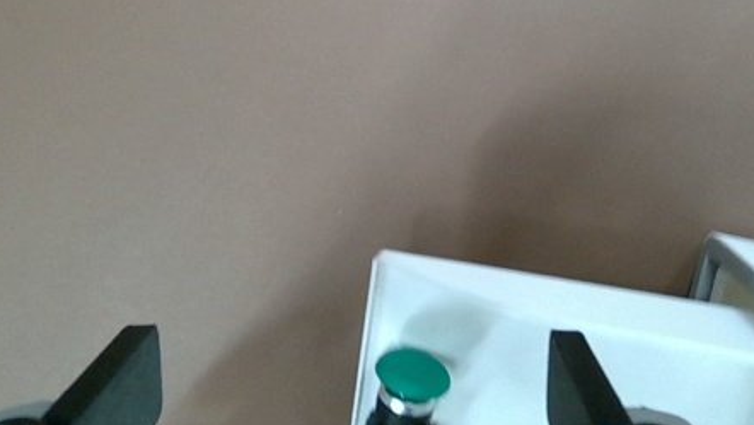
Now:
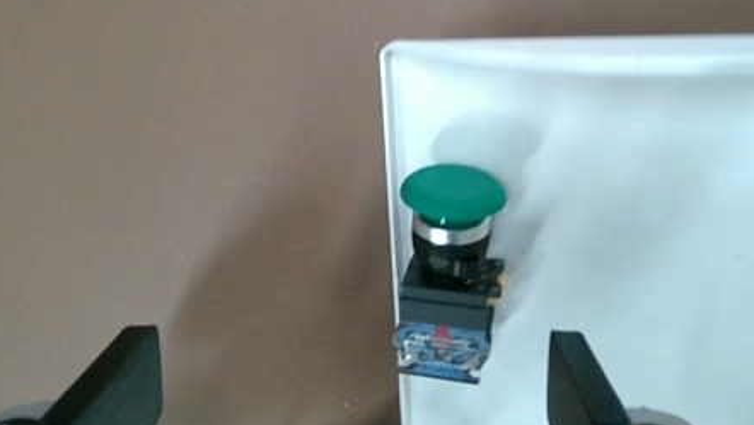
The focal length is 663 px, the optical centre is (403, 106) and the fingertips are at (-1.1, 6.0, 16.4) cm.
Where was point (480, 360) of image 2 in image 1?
out of view
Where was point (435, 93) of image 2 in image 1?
[409, 291]
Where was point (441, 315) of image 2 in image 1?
out of view
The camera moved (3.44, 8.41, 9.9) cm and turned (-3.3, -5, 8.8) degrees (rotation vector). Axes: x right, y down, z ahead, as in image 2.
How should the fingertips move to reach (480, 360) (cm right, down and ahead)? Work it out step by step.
Same point in image 1: out of view, so can't triangulate
Depth ≈ 24.7 cm
Right of the camera = (x - centre x) × depth / focal length = (480 - 403) × 24.7 / 663 = 2.9 cm
Down from the camera = (y - centre y) × depth / focal length = (360 - 106) × 24.7 / 663 = 9.5 cm
From the fingertips = (right, down, depth) - fingertips = (2.9, 9.5, 24.7) - (-1.1, 6.0, 16.4) = (4.0, 3.5, 8.3) cm
Between the fingers? no
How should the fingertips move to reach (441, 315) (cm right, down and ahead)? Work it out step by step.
Same point in image 1: out of view, so can't triangulate
Depth ≈ 24.3 cm
Right of the camera = (x - centre x) × depth / focal length = (441 - 403) × 24.3 / 663 = 1.4 cm
Down from the camera = (y - centre y) × depth / focal length = (315 - 106) × 24.3 / 663 = 7.7 cm
From the fingertips = (right, down, depth) - fingertips = (1.4, 7.7, 24.3) - (-1.1, 6.0, 16.4) = (2.5, 1.7, 7.9) cm
Between the fingers? no
